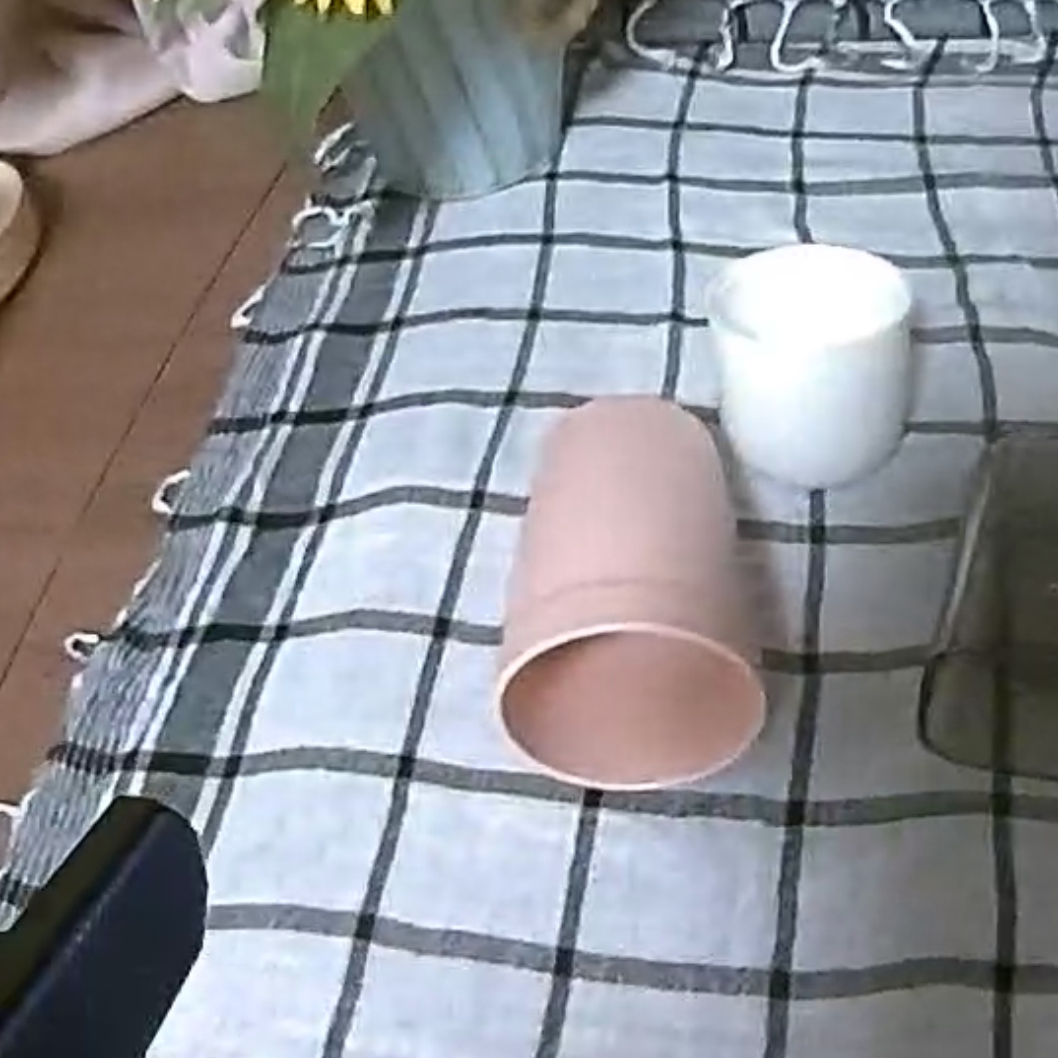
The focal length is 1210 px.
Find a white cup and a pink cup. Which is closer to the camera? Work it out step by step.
White cup: at (814, 363), depth ≈ 37.6 cm
Pink cup: at (637, 595), depth ≈ 30.9 cm
Compare the depths: 30.9 < 37.6
Closer: pink cup
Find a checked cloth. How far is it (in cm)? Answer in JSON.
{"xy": [873, 1019], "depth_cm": 29.2}
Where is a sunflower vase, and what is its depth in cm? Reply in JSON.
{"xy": [460, 54], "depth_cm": 50.7}
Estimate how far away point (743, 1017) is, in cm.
29.6
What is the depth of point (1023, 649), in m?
0.369
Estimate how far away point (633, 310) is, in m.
0.499
